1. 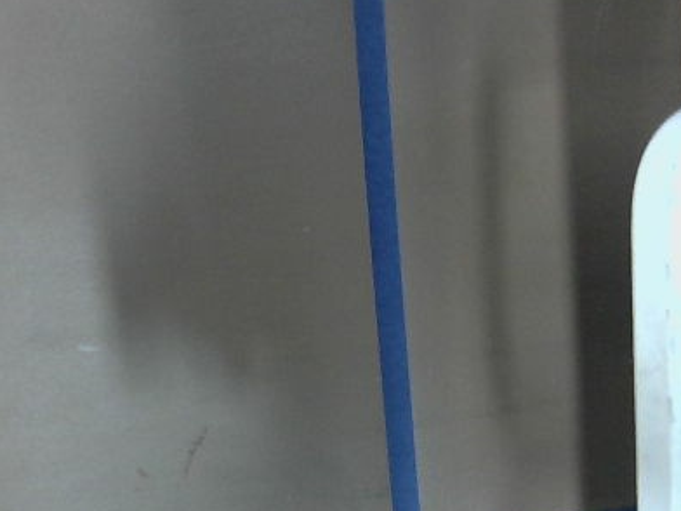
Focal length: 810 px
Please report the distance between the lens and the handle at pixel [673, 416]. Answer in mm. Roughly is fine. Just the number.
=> 138
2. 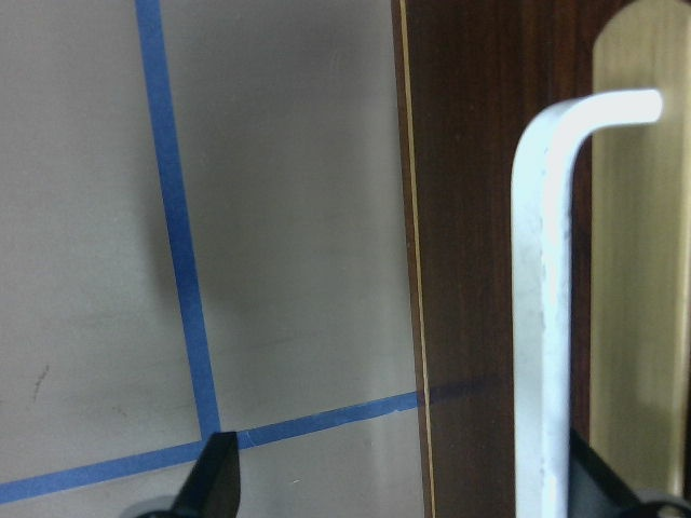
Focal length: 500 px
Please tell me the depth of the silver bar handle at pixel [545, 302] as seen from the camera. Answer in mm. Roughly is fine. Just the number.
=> 119
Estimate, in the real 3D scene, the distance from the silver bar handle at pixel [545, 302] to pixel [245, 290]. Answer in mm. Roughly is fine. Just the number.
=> 168
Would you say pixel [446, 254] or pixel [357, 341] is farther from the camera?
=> pixel [357, 341]
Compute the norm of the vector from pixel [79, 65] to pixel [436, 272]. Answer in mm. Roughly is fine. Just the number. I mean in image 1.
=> 133
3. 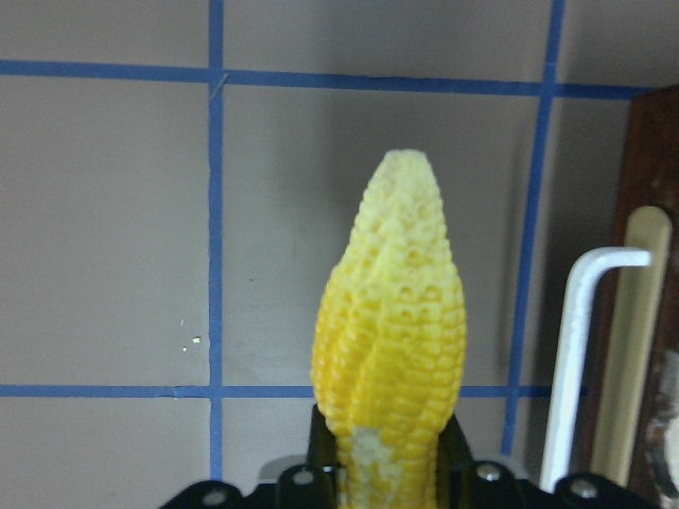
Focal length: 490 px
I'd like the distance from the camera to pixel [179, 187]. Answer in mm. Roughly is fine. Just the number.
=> 371
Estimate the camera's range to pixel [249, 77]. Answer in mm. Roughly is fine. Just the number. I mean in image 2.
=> 240
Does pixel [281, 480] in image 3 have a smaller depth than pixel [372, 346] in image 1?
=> Yes.
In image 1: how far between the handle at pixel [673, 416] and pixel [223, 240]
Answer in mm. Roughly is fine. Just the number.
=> 166
